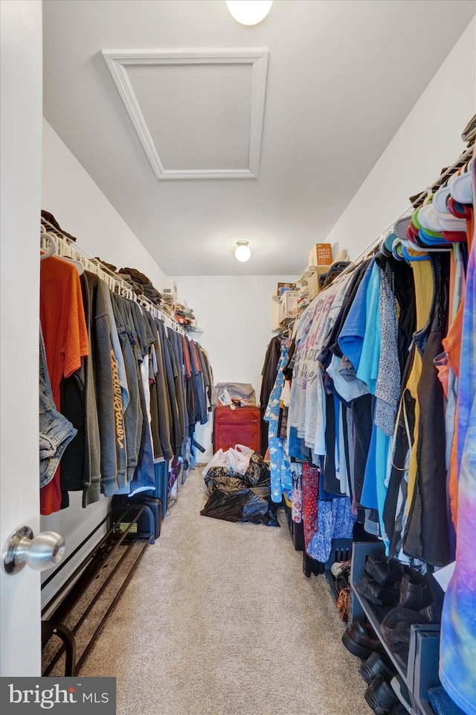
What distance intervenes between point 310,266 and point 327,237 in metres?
0.74

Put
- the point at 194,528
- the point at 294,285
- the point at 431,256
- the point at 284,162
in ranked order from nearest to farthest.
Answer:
the point at 431,256 < the point at 284,162 < the point at 194,528 < the point at 294,285

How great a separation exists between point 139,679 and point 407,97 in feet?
9.04

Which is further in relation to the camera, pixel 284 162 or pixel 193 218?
pixel 193 218

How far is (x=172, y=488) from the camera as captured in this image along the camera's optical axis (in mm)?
2680

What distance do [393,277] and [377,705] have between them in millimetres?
1462

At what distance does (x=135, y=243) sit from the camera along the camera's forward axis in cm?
279

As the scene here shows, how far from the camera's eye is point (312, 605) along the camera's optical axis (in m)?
1.53

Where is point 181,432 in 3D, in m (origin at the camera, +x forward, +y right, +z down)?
(1.93, -0.37, 0.50)

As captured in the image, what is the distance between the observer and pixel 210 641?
1312mm

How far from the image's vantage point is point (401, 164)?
1.48 metres

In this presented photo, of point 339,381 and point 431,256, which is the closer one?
point 431,256

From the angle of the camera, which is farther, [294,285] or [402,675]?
[294,285]

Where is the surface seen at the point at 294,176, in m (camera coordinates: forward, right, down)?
(1.90, 0.37, -1.19)

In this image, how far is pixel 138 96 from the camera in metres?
1.34

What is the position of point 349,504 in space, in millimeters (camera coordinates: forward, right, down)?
(1582, 609, 805)

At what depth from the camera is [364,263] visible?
1.00 metres

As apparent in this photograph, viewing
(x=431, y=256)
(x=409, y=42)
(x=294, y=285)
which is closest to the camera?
(x=431, y=256)

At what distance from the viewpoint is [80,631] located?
1361 mm

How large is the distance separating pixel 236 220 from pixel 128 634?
2753 millimetres

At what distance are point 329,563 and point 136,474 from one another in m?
1.32

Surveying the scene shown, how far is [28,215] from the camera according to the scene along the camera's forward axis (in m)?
0.48

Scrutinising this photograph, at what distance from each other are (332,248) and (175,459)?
94.0 inches
